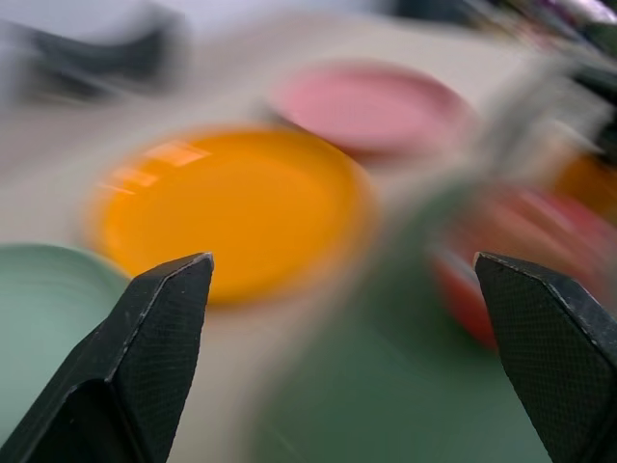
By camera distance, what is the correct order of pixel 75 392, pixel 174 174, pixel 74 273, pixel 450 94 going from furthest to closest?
pixel 450 94 > pixel 174 174 > pixel 74 273 > pixel 75 392

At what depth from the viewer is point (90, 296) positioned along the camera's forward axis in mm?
227

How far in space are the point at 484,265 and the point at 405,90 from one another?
0.401 metres

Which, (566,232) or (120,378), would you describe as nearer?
(120,378)

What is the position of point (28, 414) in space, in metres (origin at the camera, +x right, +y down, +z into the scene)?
(-0.039, 0.026, 0.053)

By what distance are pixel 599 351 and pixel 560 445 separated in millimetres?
21

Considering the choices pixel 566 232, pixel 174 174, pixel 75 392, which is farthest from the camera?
pixel 174 174

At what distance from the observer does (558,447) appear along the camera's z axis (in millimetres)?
68

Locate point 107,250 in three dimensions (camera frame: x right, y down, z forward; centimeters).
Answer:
(-13.2, 1.2, 24.9)

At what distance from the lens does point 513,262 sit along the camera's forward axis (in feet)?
0.281

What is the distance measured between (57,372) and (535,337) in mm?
86

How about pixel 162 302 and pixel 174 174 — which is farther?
pixel 174 174

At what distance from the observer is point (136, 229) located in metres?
0.272

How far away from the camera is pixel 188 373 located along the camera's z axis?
8.0 centimetres

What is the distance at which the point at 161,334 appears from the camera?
6.9 centimetres

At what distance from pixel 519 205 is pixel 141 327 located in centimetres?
17.8

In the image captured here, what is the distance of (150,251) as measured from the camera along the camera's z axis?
256 millimetres

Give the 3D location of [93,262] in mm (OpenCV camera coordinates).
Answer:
(-135, 19, 237)

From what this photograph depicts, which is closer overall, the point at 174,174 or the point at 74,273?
the point at 74,273

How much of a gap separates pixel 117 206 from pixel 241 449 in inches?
7.58

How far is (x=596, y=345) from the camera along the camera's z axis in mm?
60

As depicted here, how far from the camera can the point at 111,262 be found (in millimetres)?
239
